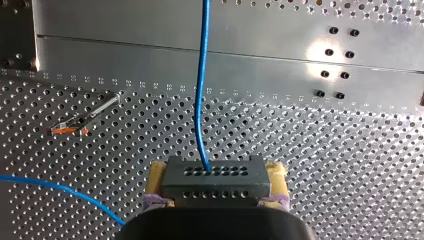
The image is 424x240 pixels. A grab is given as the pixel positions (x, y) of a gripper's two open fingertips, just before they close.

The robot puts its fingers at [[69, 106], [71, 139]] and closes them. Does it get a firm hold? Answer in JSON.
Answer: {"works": true}

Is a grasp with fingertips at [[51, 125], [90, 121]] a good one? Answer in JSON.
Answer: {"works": false, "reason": "finger_hits_object"}

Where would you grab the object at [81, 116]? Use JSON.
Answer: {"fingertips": [[75, 110], [79, 135]]}

